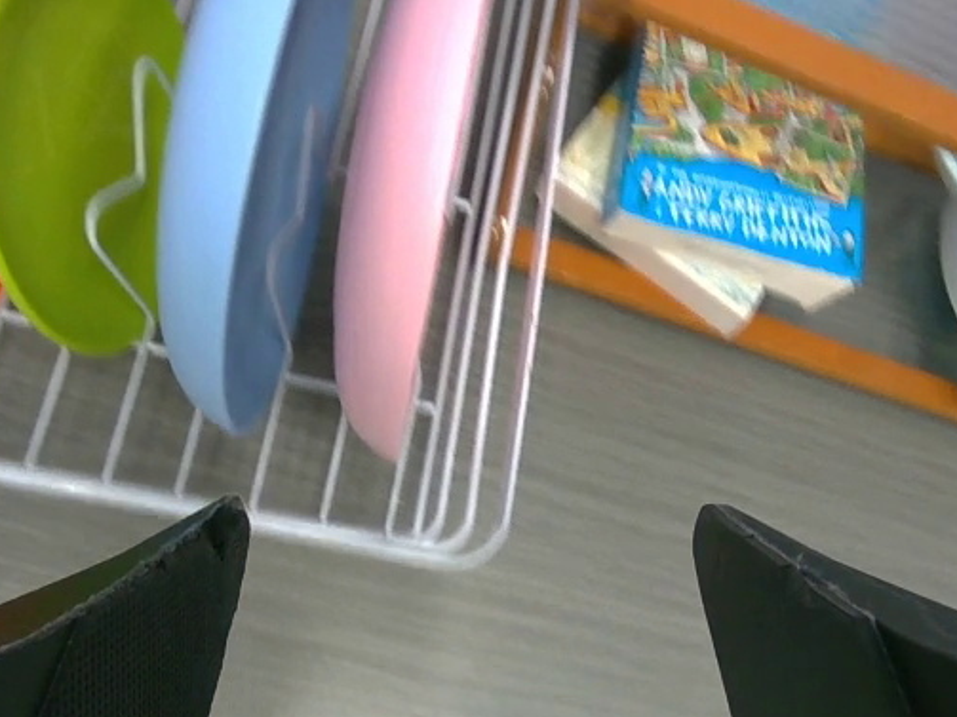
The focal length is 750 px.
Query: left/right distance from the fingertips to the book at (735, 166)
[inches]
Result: right: 5.0 inches
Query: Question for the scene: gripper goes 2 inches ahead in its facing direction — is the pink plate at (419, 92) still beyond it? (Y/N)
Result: Y
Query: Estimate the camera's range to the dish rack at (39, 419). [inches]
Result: 12.6 inches
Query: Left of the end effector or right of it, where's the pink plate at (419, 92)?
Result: left
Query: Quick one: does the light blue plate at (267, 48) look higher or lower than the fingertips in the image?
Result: higher
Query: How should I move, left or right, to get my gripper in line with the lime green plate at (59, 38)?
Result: left
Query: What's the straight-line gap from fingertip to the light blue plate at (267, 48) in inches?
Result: 4.8 inches
